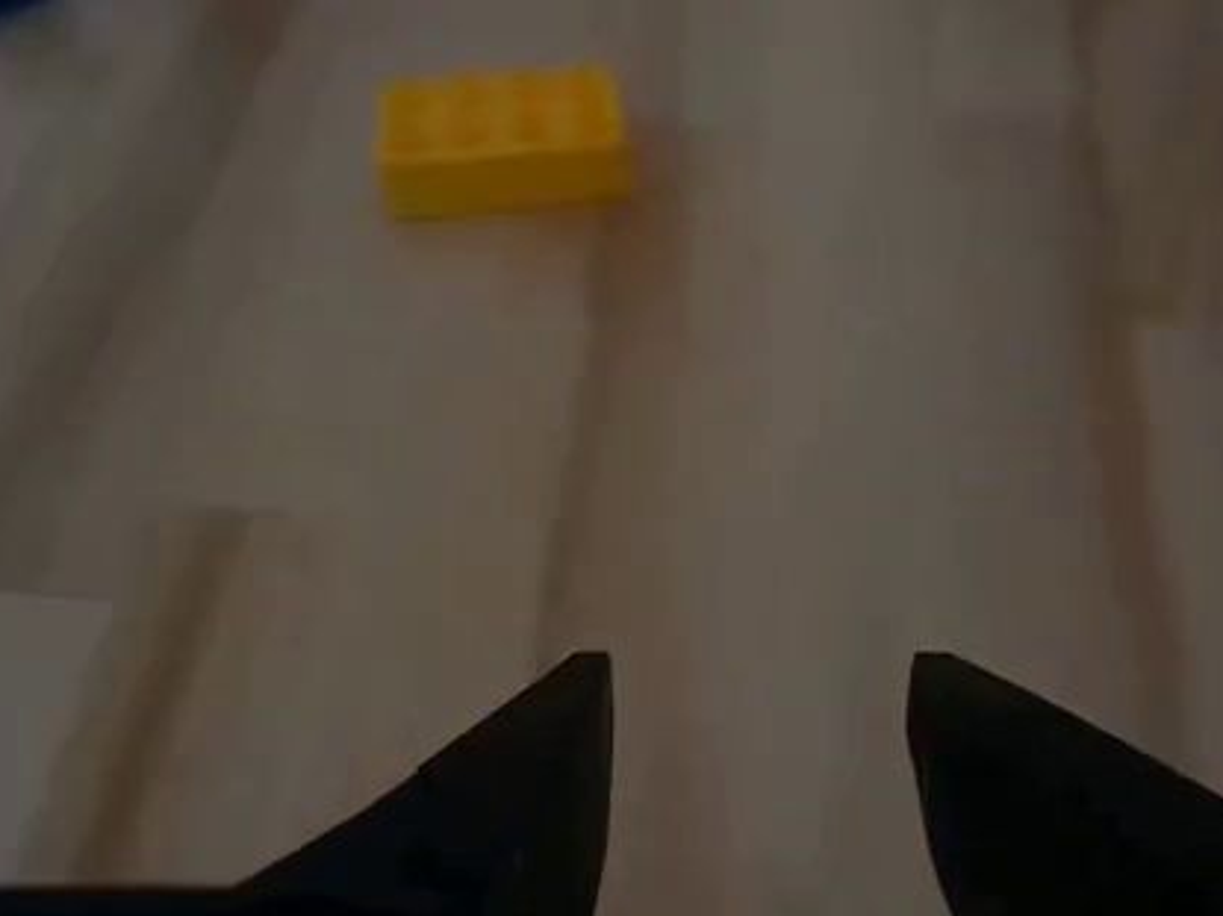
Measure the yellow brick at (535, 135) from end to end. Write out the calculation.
Physical span ~ 6.4 cm
Opposite edges: (376, 153), (623, 126)
Apparent span = sqrt((623 - 376)**2 + (153 - 126)**2) = 248 px
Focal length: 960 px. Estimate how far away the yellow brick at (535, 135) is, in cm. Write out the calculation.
Distance = focal length * physical span / apparent span = 960 * 6.4 / 248 = 24.8 cm
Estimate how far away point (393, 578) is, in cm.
21.1
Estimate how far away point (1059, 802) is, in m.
0.072
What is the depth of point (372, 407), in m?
0.232
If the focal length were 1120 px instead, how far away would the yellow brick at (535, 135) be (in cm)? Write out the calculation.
Distance = focal length * physical span / apparent span = 1120 * 6.4 / 248 = 28.9 cm
